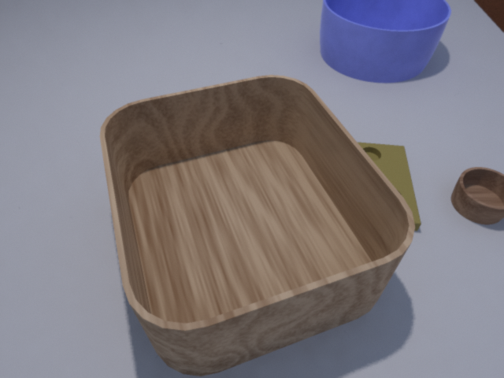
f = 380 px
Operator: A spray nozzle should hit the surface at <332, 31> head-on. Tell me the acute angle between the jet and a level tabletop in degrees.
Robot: 2°.
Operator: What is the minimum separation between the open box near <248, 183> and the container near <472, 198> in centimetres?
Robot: 9 centimetres.
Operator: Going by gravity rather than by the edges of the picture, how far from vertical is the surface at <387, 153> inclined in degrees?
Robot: 90°.
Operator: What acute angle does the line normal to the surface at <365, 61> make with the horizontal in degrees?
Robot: 6°.
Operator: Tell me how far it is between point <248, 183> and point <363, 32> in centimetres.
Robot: 21 centimetres.
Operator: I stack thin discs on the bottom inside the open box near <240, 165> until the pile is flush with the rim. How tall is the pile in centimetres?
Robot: 7 centimetres.
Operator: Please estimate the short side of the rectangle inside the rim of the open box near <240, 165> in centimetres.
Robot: 15 centimetres.
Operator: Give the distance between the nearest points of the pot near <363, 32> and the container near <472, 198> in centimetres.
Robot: 15 centimetres.
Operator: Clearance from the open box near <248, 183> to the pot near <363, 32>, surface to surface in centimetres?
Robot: 13 centimetres.
